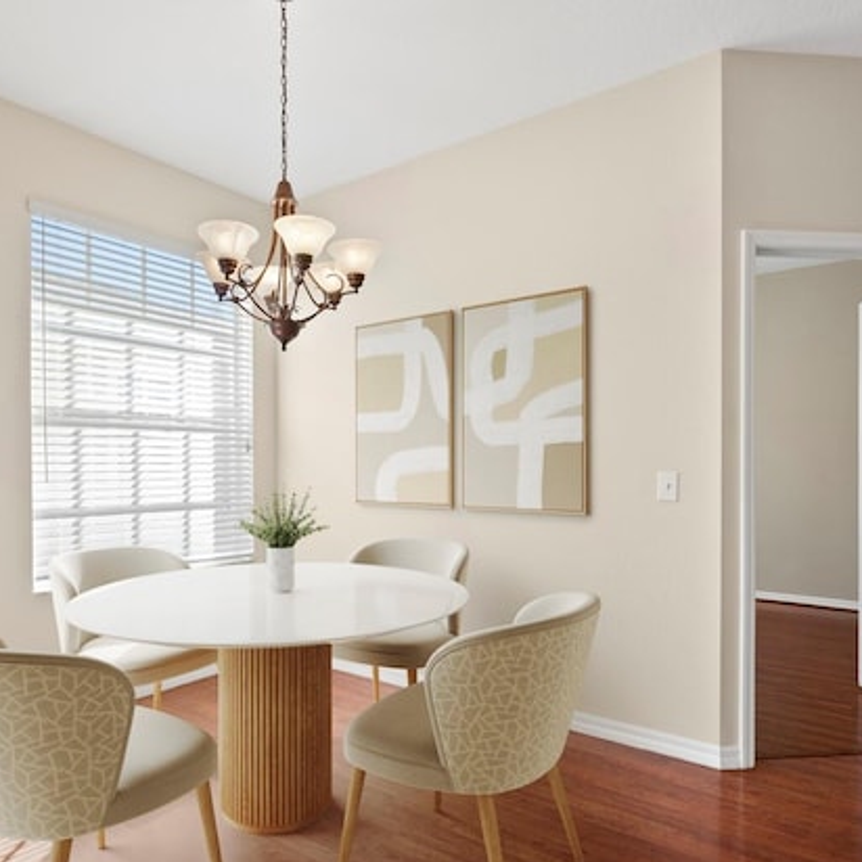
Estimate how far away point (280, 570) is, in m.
2.252
